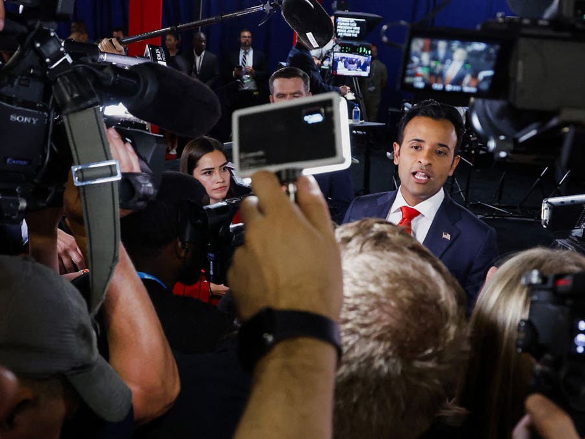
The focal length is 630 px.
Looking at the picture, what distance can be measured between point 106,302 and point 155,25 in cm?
990

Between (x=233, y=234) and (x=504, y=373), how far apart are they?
0.89 meters

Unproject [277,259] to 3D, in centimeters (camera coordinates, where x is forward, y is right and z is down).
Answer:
(64, -1, 4)

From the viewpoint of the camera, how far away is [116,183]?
3.65 feet

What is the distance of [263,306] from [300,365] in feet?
0.23

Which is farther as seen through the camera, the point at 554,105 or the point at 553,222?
the point at 553,222

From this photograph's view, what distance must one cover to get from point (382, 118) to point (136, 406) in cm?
1099

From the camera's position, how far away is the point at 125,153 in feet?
3.98

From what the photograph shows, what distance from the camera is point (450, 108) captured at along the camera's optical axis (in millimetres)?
2583

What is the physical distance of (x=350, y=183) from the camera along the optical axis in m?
3.38

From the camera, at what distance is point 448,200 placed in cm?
249

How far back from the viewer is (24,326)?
2.72 feet

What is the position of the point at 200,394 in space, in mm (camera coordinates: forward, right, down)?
(1306, -191, 363)

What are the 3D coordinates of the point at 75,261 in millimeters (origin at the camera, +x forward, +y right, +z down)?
(2188, -756, 147)

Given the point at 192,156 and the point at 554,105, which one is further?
the point at 192,156

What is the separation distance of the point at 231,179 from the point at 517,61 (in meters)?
2.70

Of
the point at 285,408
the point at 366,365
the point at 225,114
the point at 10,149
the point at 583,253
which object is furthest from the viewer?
the point at 225,114

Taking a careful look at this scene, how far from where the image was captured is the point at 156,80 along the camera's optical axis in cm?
119

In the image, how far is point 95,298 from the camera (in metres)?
1.10

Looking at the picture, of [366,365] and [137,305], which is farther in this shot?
[137,305]

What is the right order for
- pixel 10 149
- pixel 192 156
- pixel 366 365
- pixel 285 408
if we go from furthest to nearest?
1. pixel 192 156
2. pixel 10 149
3. pixel 366 365
4. pixel 285 408

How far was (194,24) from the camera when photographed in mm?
3219

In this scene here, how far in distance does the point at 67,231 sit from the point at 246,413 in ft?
7.57
